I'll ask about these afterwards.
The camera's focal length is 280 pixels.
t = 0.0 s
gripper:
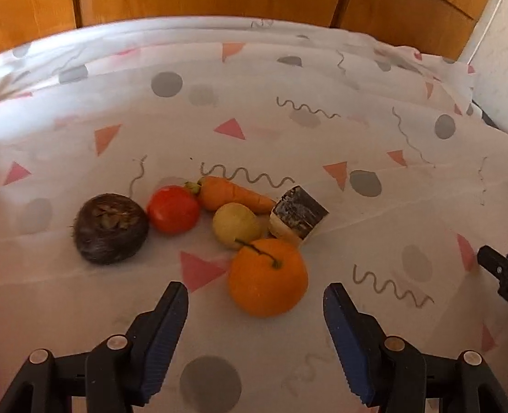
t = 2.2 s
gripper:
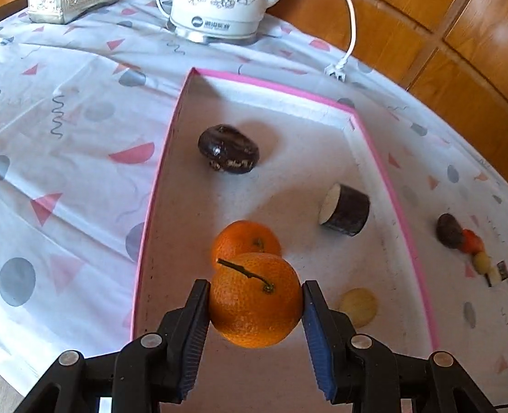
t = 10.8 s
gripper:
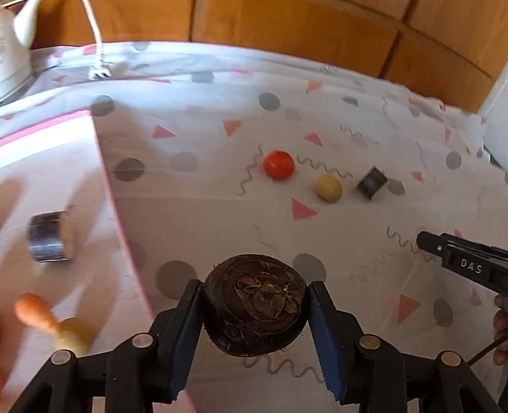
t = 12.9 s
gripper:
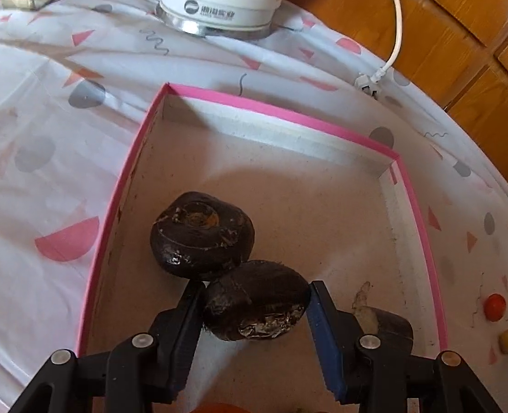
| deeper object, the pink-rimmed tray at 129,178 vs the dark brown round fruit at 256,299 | the pink-rimmed tray |
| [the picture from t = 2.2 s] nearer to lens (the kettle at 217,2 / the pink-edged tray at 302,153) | the pink-edged tray |
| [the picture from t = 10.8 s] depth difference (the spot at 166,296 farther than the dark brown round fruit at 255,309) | 0.08 metres |
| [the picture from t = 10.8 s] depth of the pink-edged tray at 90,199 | 0.21 metres |
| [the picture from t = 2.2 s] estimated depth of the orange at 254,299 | 0.10 metres |
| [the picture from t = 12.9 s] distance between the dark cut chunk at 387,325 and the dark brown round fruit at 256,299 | 0.07 metres |
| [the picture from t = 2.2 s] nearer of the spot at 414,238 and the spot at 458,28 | the spot at 414,238 |
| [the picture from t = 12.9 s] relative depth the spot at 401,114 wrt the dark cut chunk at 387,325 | 0.21 metres |
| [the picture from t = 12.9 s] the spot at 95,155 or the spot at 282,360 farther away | the spot at 95,155 |
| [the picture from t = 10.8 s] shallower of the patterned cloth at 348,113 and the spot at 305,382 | the spot at 305,382 |
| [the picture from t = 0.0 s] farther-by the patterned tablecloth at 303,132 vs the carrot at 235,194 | 0.07 metres |
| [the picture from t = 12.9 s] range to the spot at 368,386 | 0.06 metres |
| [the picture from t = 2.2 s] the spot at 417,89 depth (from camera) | 0.45 metres |
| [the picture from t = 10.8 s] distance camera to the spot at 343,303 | 0.20 metres |
